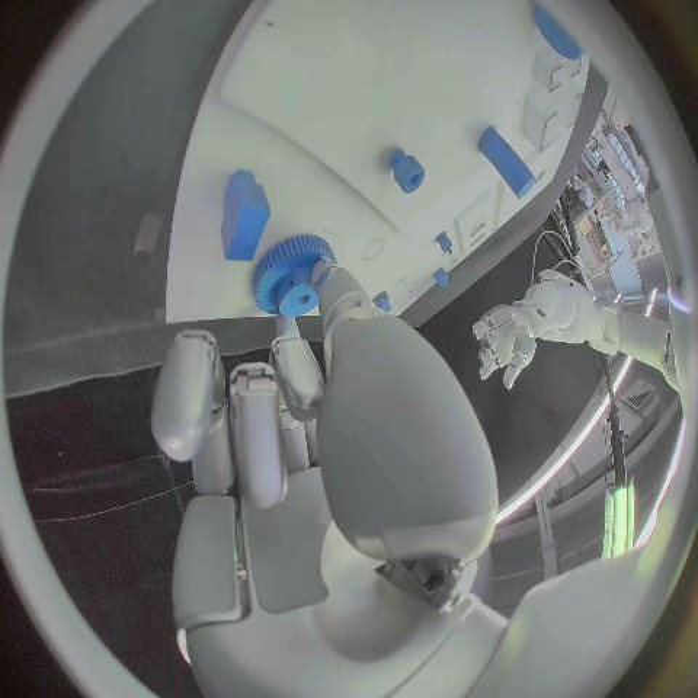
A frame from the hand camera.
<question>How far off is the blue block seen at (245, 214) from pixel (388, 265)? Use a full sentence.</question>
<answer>Going straight from pixel (388, 265) to the blue block seen at (245, 214) covers 17.6 cm.</answer>
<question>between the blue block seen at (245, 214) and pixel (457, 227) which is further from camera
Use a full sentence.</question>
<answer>Of the blue block seen at (245, 214) and pixel (457, 227), the one sitting further away is pixel (457, 227).</answer>
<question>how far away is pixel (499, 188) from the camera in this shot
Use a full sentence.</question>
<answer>Pixel (499, 188) is at a depth of 15.2 cm.</answer>
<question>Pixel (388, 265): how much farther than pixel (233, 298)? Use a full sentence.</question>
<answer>The range offset of pixel (388, 265) beyond pixel (233, 298) is 7.7 cm.</answer>
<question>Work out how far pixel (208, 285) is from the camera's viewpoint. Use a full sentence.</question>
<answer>Pixel (208, 285) lies at roughly 10.3 cm from the camera.</answer>
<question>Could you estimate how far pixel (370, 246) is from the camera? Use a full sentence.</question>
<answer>Along the camera's viewing axis, pixel (370, 246) is 15.8 cm out.</answer>
